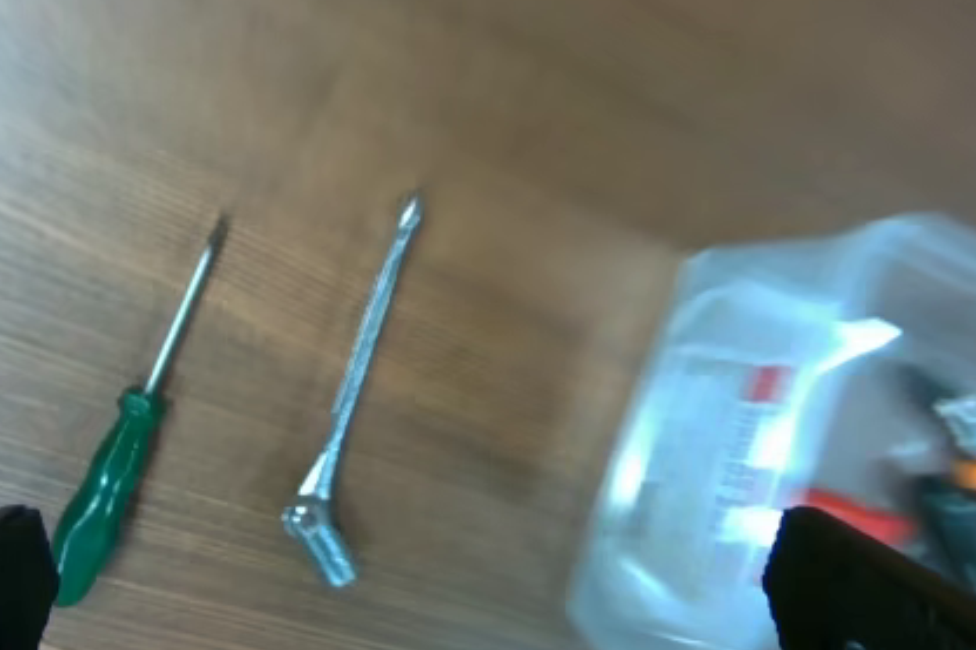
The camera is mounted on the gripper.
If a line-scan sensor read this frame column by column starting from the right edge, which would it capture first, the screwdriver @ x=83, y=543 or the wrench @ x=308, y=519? The wrench
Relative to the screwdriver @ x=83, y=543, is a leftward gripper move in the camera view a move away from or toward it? Toward
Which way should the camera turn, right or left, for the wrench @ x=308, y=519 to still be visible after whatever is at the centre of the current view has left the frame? Left
